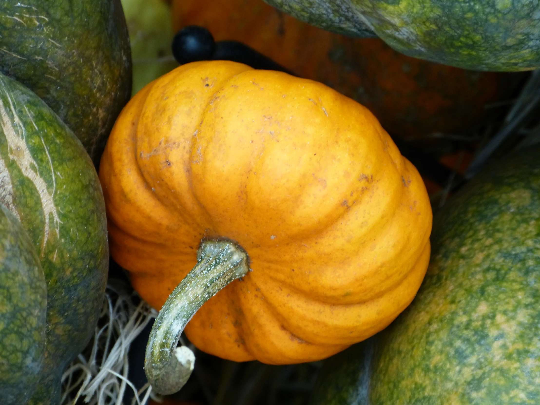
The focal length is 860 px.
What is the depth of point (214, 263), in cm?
26.8
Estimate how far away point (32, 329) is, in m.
0.229
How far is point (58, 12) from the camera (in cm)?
27.1
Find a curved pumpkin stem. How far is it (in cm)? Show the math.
Pixel: (184, 308)
Edge pixels: (151, 386), (227, 240)
Apparent size = √((227 - 151)² + (386 - 240)²) = 165 px
Actual size ≈ 5.0 cm
Distance from the camera = focal length × actual size / apparent size = 860 × 5.0 / 165 = 26.1 cm
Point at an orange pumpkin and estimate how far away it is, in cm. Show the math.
Pixel: (269, 207)
Edge pixels: (118, 120), (412, 296)
Apparent size = √((412 - 118)² + (296 - 120)²) = 343 px
Actual size ≈ 10.6 cm
Distance from the camera = focal length × actual size / apparent size = 860 × 10.6 / 343 = 26.6 cm
